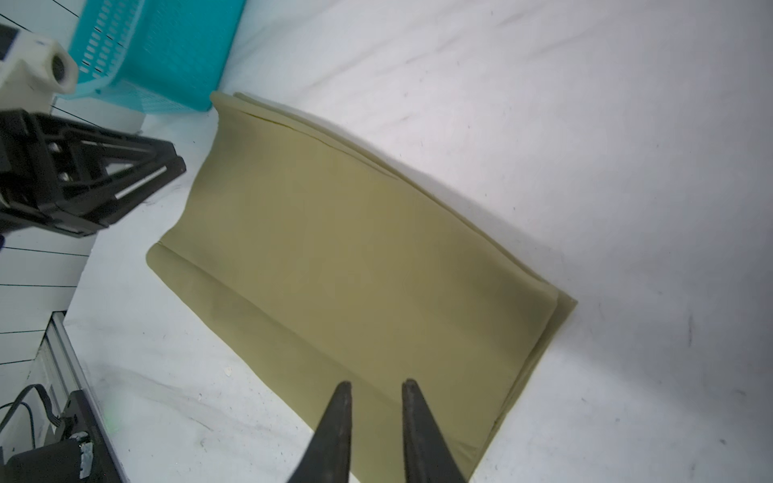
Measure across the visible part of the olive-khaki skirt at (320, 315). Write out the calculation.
True size ≈ 21.2 cm
Edge pixels: (269, 388), (414, 182)
Apparent size = √((414 − 269)² + (388 − 182)²) = 252 px
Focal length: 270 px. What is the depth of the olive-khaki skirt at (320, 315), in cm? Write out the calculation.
Depth = focal length × true size / apparent size = 270 × 21.2 / 252 = 22.7 cm
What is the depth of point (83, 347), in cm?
42.3
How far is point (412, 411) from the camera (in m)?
0.077
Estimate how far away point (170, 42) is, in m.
0.316
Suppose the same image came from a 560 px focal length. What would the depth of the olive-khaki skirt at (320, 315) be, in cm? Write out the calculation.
Depth = focal length × true size / apparent size = 560 × 21.2 / 252 = 47.1 cm
